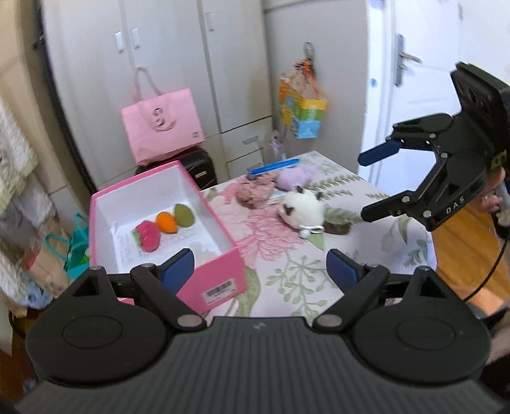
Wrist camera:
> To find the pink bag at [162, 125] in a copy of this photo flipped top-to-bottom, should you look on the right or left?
Left.
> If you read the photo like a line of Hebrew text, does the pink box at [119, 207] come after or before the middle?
After.
